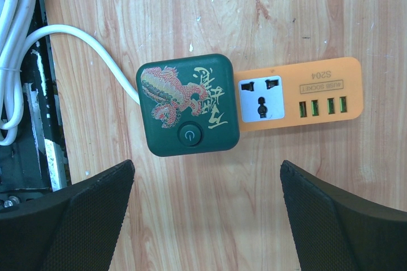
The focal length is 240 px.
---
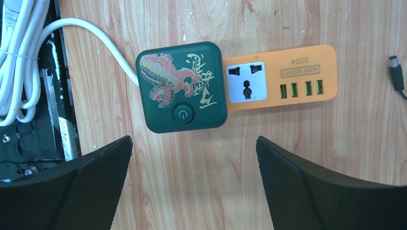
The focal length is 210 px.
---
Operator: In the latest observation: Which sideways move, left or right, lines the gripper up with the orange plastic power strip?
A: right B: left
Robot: A
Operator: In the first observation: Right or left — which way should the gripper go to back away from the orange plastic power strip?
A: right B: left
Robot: B
